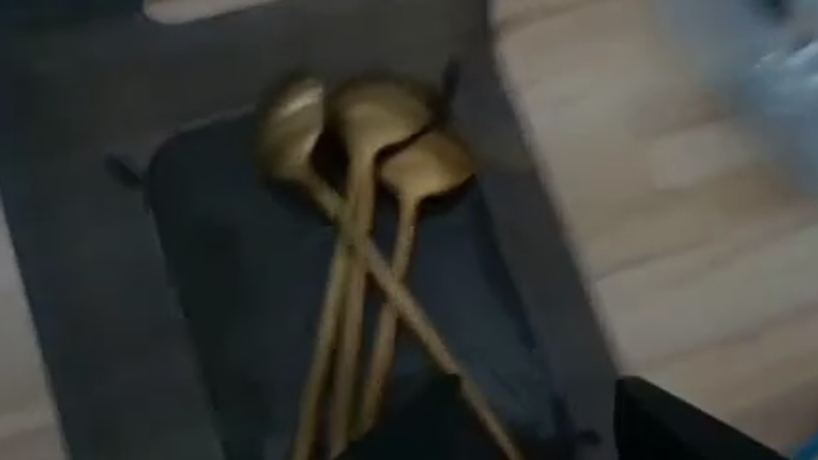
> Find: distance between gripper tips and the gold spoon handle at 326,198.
0.136 m
